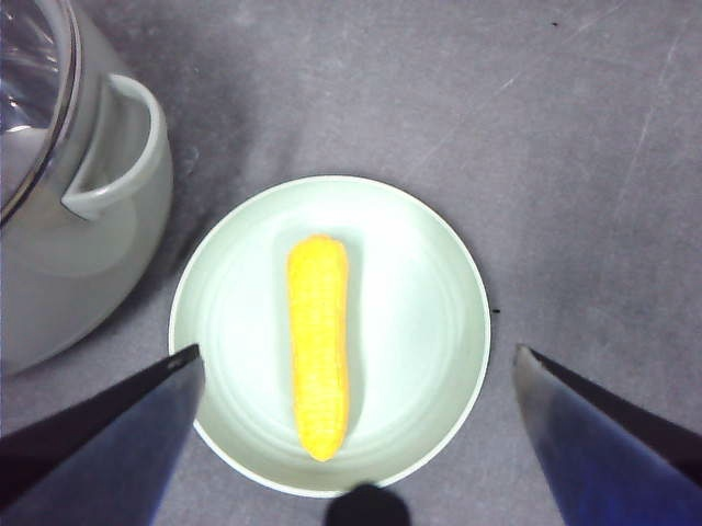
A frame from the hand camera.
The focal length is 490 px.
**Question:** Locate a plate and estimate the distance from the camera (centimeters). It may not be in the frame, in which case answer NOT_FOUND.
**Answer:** (439, 318), 32.7 centimetres

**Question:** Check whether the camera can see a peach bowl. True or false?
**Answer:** false

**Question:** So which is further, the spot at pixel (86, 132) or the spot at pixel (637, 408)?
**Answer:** The spot at pixel (86, 132), I'd say.

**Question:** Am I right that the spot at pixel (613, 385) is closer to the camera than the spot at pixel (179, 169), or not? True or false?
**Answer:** true

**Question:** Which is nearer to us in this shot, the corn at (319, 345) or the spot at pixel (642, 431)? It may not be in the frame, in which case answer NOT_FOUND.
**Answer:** The closer one is the spot at pixel (642, 431).

